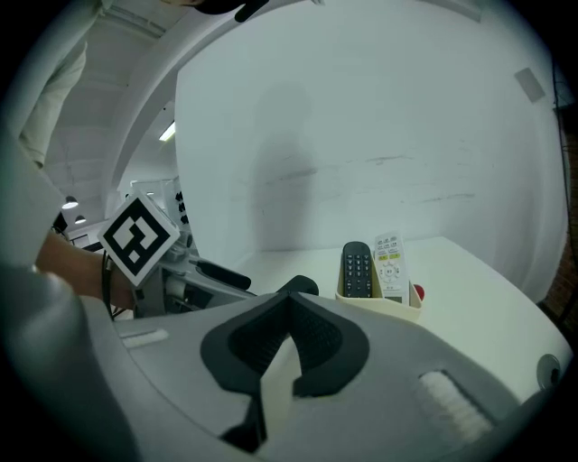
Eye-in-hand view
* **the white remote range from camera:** 17 cm.
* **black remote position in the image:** (x=356, y=272)
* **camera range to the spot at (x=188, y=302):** 11 cm.
